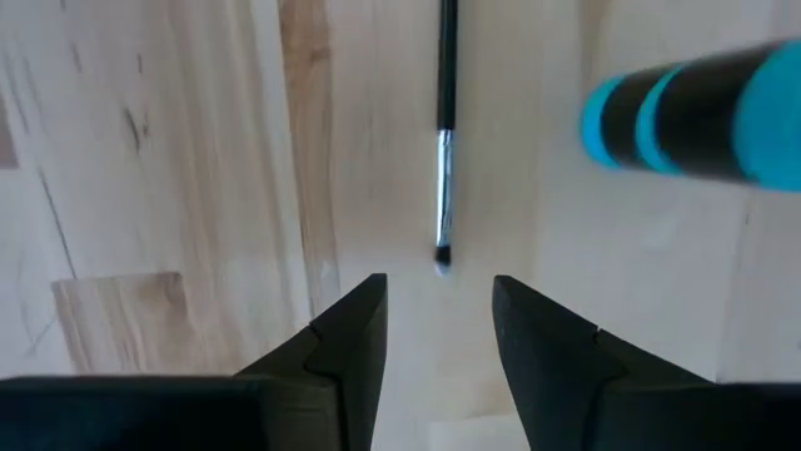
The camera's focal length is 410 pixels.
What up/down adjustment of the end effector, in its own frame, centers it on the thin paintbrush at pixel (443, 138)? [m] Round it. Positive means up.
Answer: 0.04
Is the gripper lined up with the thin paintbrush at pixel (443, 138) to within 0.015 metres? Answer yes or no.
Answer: no
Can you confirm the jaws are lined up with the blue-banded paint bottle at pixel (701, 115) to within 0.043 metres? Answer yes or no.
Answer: no
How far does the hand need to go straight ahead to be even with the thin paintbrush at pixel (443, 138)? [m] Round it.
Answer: 0.05
